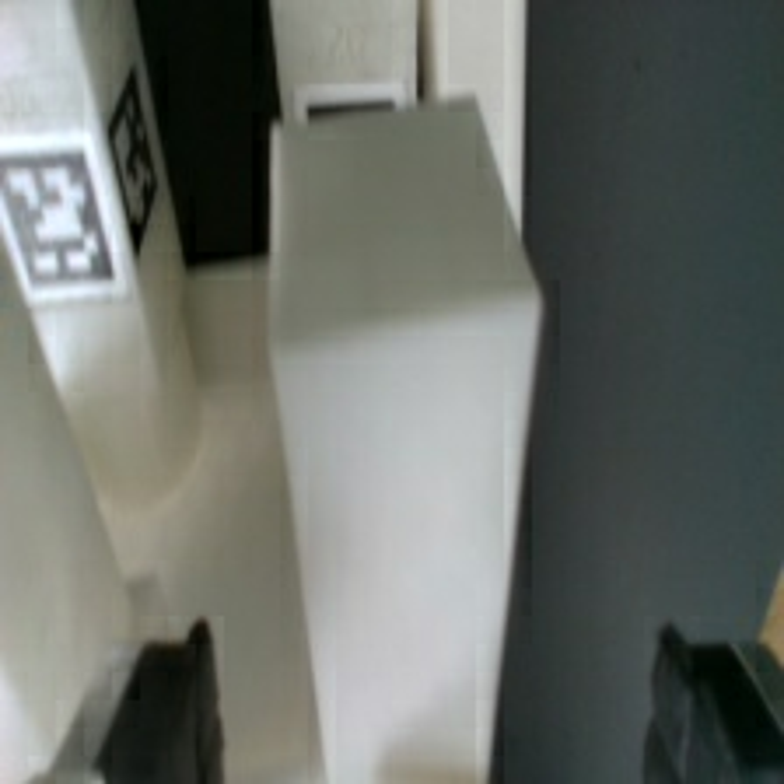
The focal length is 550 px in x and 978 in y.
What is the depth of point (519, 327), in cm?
7.0
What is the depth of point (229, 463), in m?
0.181
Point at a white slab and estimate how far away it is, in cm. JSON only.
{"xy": [404, 306], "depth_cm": 7.0}
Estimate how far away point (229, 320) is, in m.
0.177
